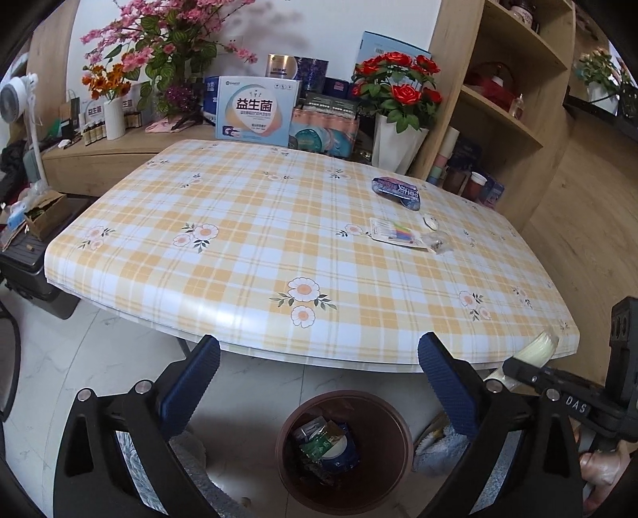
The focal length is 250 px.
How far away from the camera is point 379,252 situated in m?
0.384

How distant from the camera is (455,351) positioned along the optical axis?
0.914 ft

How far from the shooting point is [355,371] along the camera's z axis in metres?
0.740

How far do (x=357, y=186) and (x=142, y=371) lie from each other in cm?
81.6

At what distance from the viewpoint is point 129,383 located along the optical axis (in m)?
0.517

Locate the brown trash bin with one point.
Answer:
(383,482)

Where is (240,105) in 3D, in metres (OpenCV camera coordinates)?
(-0.254, -0.527, 0.657)

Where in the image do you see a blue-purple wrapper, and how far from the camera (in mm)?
(397, 189), 541 mm

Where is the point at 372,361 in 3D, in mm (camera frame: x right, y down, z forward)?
(63, 110, 261)

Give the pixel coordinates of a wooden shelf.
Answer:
[510,120]

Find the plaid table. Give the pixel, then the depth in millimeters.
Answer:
(239, 239), 341 millimeters

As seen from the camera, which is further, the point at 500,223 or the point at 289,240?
the point at 500,223

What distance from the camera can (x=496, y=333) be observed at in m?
0.303

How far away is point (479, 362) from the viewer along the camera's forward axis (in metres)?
0.276

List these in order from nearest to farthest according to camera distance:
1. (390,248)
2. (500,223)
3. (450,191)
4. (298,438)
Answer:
(390,248) → (298,438) → (500,223) → (450,191)

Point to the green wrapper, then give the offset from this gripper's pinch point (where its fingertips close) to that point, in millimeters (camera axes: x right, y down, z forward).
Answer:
[321, 440], offset (10, 377, 336)

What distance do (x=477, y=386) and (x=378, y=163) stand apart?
2.574 feet

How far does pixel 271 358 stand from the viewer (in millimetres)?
259

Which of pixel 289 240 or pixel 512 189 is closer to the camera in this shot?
pixel 289 240

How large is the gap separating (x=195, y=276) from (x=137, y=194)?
27.8cm

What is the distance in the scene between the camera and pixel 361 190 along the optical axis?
1.769ft

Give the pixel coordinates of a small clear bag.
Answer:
(437, 241)

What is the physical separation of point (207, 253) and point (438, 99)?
755mm
